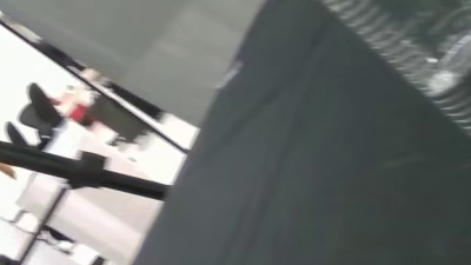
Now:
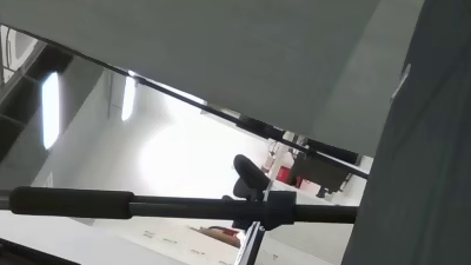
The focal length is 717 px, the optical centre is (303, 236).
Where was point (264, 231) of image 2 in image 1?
[68, 189]
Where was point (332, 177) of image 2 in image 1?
[130, 126]
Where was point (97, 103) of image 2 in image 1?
out of view
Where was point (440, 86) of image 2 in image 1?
[269, 100]
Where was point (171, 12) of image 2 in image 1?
out of view
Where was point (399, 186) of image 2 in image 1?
[216, 182]
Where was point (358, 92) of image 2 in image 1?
[177, 55]
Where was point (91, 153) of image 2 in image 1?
out of view
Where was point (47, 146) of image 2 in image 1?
out of view
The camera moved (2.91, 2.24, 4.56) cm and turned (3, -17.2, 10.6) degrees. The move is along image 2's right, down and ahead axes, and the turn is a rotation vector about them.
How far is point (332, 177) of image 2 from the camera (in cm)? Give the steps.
Same point in image 1: (130, 126)
Lens distortion: small
With the camera's turn undone = (130, 126) rotated by (-3, 17.2, -10.6) degrees = (335, 180)
Parallax in x = 335 - 332 = 3 px, too small to triangulate
Depth by eye ≈ 529.7 cm
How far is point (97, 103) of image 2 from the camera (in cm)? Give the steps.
Same point in image 1: out of view, so can't triangulate
Depth by eye ≈ 641.9 cm
